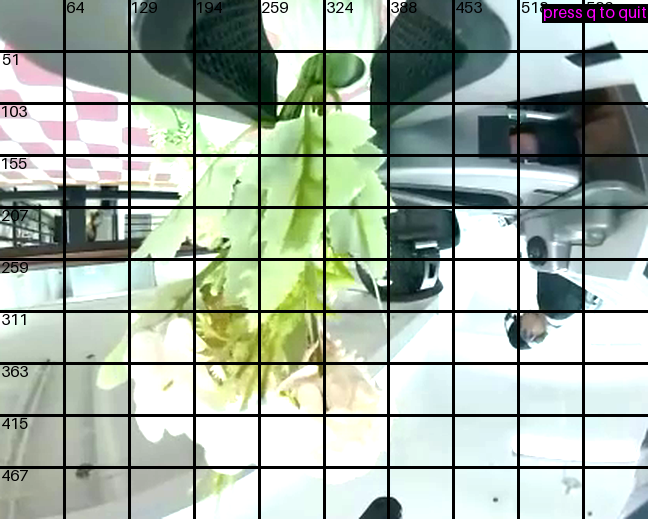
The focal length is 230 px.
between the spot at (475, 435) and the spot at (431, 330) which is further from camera The spot at (431, 330), by depth.
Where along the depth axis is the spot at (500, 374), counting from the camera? The camera is 8.7 feet from the spot at (500, 374).
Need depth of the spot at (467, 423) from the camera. Close to 7.7 feet.
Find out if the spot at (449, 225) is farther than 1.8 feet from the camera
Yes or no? Yes.
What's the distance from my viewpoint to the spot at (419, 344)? Approximately 9.2 feet.
